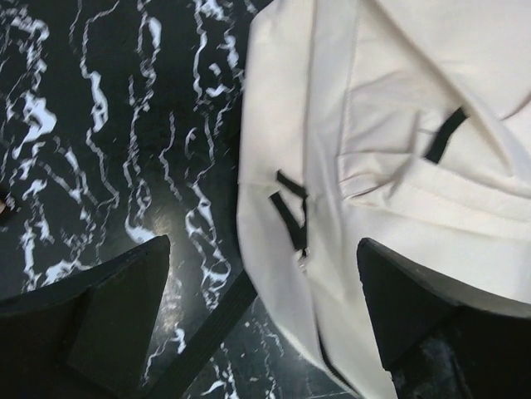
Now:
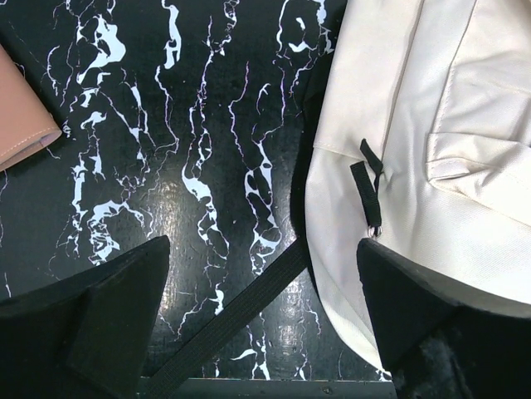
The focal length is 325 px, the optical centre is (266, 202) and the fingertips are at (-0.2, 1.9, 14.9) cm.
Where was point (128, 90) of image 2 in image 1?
[63, 157]
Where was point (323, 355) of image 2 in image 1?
[291, 375]
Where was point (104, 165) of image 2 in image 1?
[51, 229]
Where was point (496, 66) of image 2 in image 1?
[384, 87]
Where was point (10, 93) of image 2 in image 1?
out of view
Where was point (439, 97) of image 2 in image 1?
[340, 121]
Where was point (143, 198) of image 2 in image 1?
[93, 253]
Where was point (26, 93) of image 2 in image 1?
out of view
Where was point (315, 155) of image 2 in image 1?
[241, 190]
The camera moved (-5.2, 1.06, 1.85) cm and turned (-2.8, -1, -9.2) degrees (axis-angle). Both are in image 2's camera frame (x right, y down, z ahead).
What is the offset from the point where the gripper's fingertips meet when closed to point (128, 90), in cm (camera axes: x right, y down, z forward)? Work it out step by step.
Same point in image 1: (63, 157)
Lens distortion: small
Without the rotation = (63, 157) rotated by (2.8, 1, 9.2) degrees = (80, 110)
Disparity in x = 80 - 128 = -48 px
Pixels from centre = 80 - 266 = -186 px
Depth = (focal length · move right - pixels from centre · move ahead) / disparity = (325 · (-5.2) - (-186) · 1.85) / (-48) = (-1690 - (-344.1)) / (-48) = -1345.9 / (-48) = 28.0 cm
Right of the camera ≈ -12.1 cm
Down from the camera ≈ -9.8 cm
From the fingertips = (right, down, depth) - fingertips = (-12.1, -9.8, 28.0) - (-0.2, 1.9, 14.9) = (-11.9, -11.7, 13.1) cm
Would closing now pinch that exact spot? no
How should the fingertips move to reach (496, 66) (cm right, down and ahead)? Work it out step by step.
Same point in image 1: (384, 87)
Lens distortion: small
Without the rotation = (384, 87) rotated by (2.8, 1, 9.2) degrees = (411, 89)
Disparity in x = 411 - 496 = -85 px
Pixels from centre = 411 - 266 = 145 px
Depth = (focal length · move right - pixels from centre · move ahead) / disparity = (325 · (-5.2) - 145 · 1.85) / (-85) = (-1690 - 268.25) / (-85) = -1958.25 / (-85) = 23.0 cm
Right of the camera ≈ 16.5 cm
Down from the camera ≈ -9.8 cm
From the fingertips = (right, down, depth) - fingertips = (16.5, -9.8, 23.0) - (-0.2, 1.9, 14.9) = (16.7, -11.7, 8.1) cm
Would closing now pinch that exact spot? no
